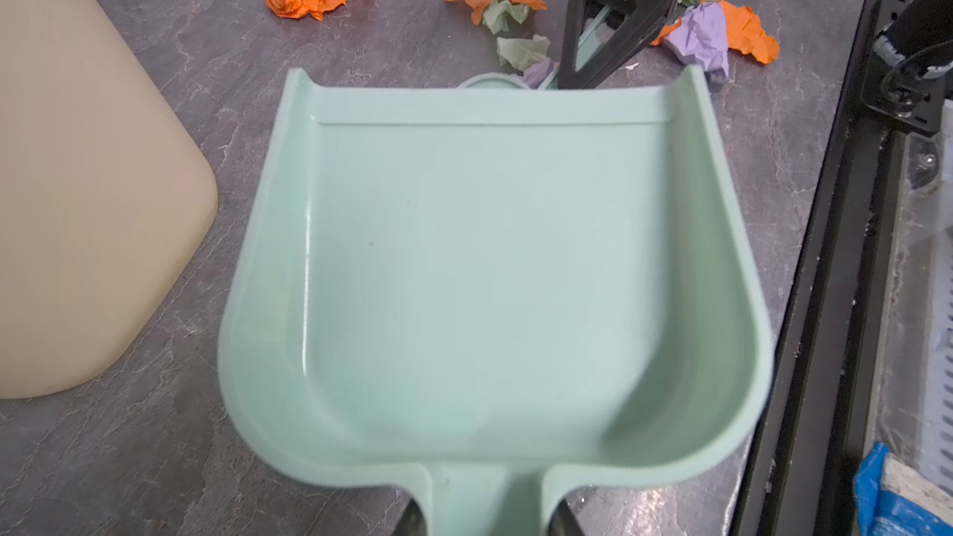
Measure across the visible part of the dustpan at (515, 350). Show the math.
True span ≈ 13.5 cm
Edges: (218, 350), (773, 350)
Span in the image = 773 - 218 = 555 px
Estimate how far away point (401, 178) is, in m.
0.138
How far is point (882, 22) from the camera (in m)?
0.418
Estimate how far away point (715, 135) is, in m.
0.126
